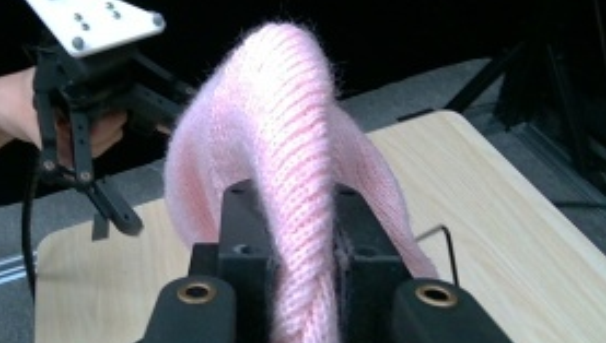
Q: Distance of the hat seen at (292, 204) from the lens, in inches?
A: I'd estimate 3.2 in.
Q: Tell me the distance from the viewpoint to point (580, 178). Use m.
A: Looks like 1.460 m.
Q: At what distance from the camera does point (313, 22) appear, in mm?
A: Its depth is about 1235 mm.
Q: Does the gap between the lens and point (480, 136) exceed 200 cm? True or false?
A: false
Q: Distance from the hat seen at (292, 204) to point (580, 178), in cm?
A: approx 158.5 cm
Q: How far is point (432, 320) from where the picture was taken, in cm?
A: Somewhere near 6.6 cm.
